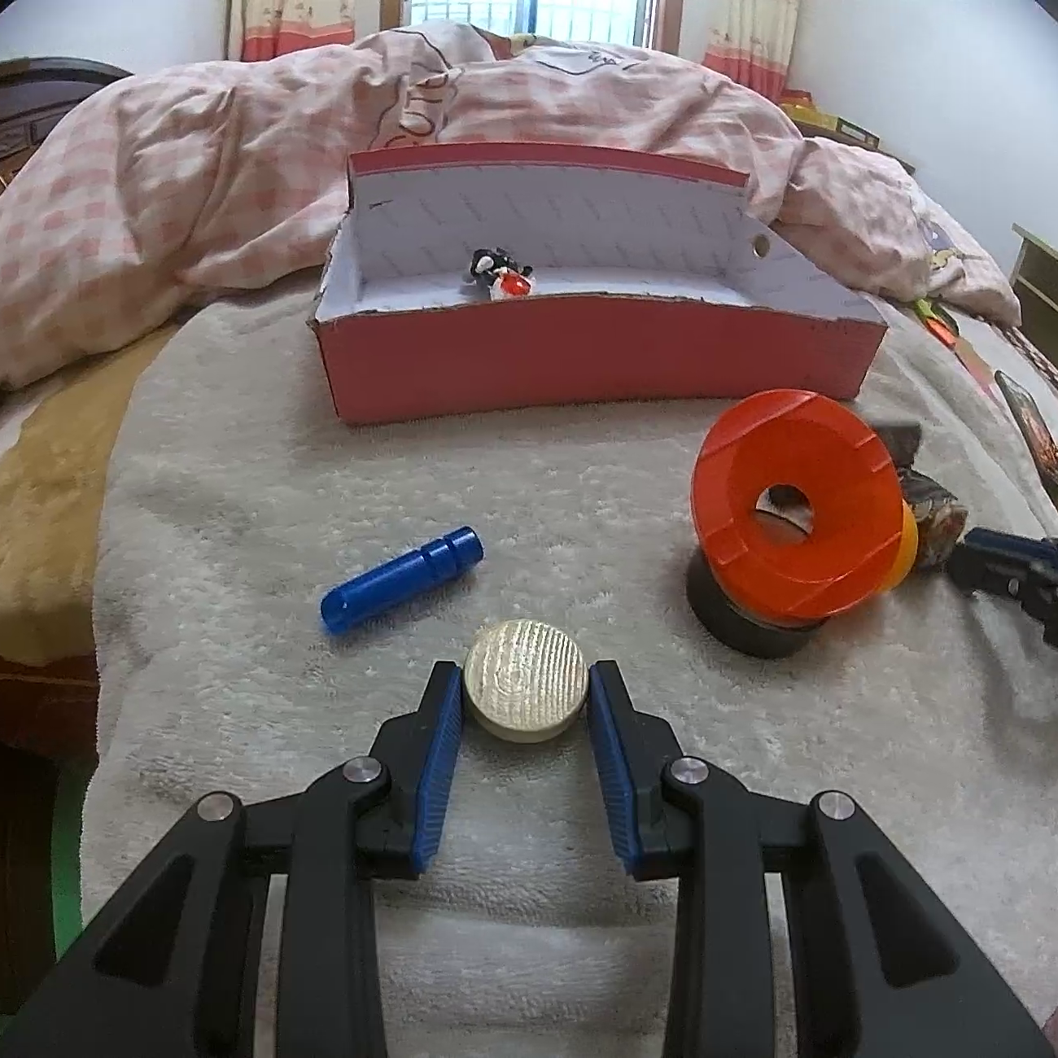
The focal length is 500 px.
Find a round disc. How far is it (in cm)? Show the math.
Location: (522, 674)
Edges: (464, 681), (587, 681)
Apparent size = 587 − 464 = 123 px
Real size ≈ 3.0 cm
Distance from the camera = focal length × real size ÷ apparent size = 500 × 3.0 ÷ 123 = 12.2 cm
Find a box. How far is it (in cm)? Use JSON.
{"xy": [667, 317], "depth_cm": 17.8}
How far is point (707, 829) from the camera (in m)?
0.063
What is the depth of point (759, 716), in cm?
12.7
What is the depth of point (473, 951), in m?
0.082
